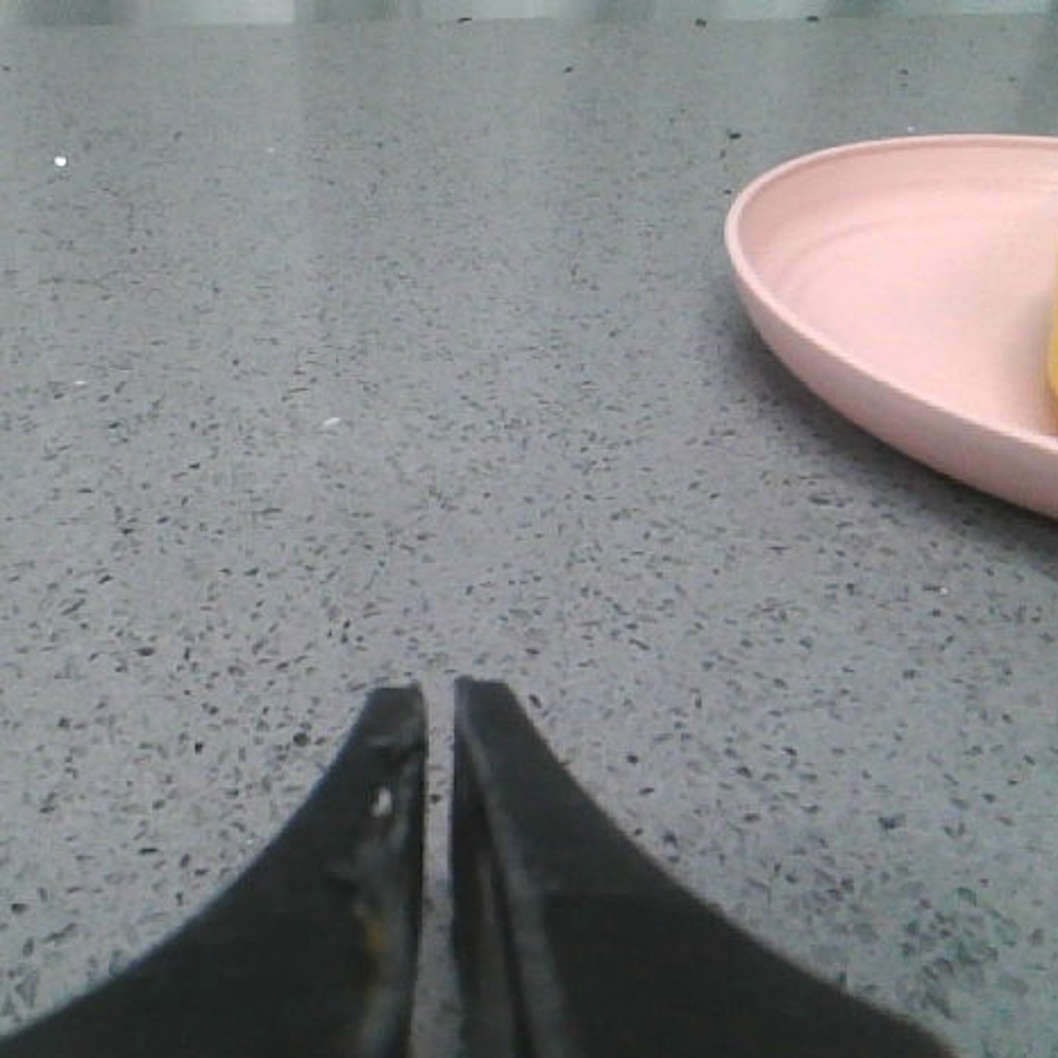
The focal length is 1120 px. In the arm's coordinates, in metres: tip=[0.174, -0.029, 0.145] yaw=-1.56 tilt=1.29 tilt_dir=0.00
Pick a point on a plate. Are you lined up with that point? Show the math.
Plate: pixel (893, 259)
Where the gripper would land if it went straight down: (412, 1008)
Gap right in the picture ~ 0.128 m
Gap up in the picture ~ 0.210 m
Picture right, in the arm's axes = (cos(yaw), sin(yaw)) = (cos(-1.56), sin(-1.56)) = (0.011, -1.000)
Picture up, in the arm's axes = (-sin(yaw), cos(yaw)) = (1.000, 0.011)
Move = gap right * picture right + gap up * picture up = 0.128 * (0.011, -1.000) + 0.210 * (1.000, 0.011) = (0.211, -0.126) m
New position = tip + move = (0.174, -0.029) + (0.211, -0.126) = (0.385, -0.155) m
Length of the move = sqrt(0.211**2 + (-0.126)**2) = 0.246 m
Lined up (within 0.02 m)? 0.246 >= 0.02, so no
